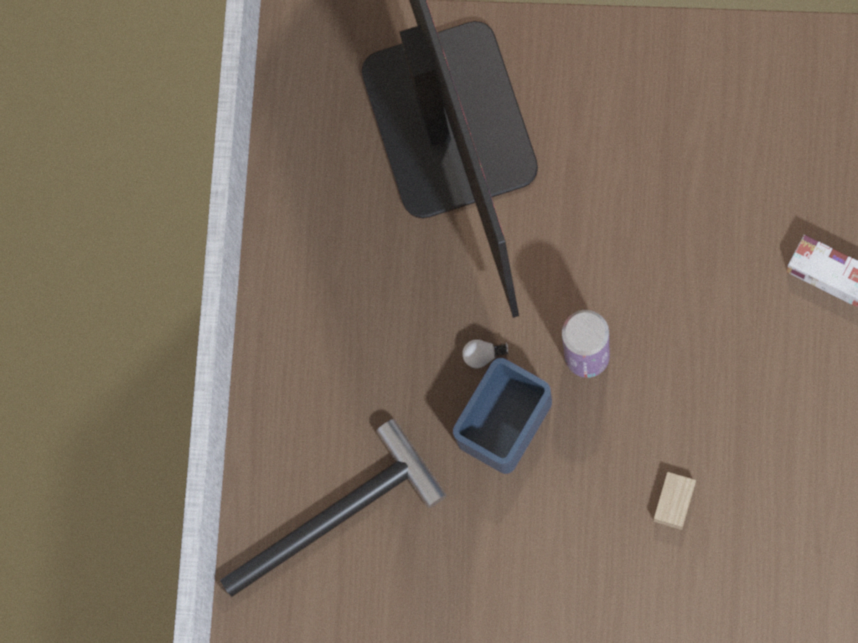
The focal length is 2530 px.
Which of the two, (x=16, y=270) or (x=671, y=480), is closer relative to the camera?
(x=671, y=480)

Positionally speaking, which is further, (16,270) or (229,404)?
(16,270)

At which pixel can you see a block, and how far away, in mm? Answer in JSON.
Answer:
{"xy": [674, 501], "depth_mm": 2934}

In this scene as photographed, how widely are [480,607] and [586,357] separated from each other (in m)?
0.32

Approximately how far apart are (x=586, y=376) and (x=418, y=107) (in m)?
0.39

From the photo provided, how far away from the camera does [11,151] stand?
13.334 feet

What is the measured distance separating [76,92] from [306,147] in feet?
3.56

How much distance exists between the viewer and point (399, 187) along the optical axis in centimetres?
305.8

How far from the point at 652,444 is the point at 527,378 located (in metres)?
0.17

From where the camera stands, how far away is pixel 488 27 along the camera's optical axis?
3094mm

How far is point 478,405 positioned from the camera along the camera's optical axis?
2964 millimetres

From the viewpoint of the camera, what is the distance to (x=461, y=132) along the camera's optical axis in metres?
2.64

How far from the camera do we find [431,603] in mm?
2954

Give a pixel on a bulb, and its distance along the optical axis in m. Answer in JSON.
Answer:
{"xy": [483, 352], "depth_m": 2.983}

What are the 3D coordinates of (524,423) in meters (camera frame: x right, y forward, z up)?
(0.113, 2.990, -0.120)

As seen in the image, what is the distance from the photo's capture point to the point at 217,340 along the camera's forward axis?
292.9cm

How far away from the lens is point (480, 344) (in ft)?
9.80

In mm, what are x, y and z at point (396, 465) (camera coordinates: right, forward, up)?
(-38, 2969, -169)
